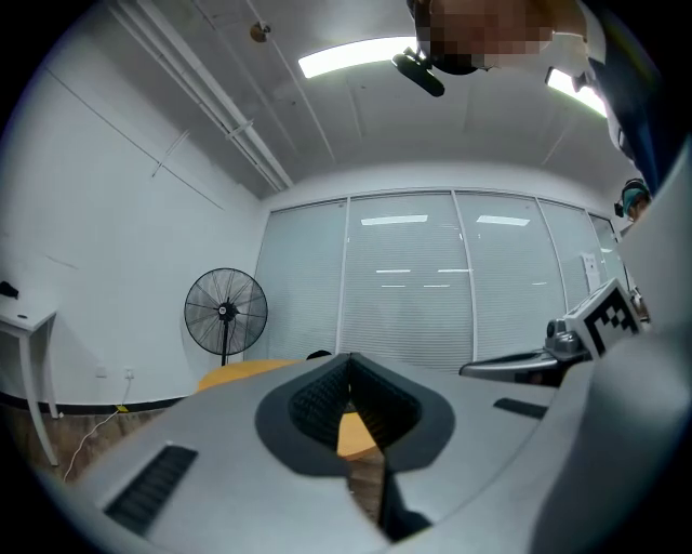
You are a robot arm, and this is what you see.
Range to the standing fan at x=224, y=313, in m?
1.236
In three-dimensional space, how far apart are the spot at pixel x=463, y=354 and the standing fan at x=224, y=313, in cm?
200.3
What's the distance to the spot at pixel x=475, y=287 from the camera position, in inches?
44.1
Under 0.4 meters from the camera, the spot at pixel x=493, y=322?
nope
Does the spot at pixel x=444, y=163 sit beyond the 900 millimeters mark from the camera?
yep
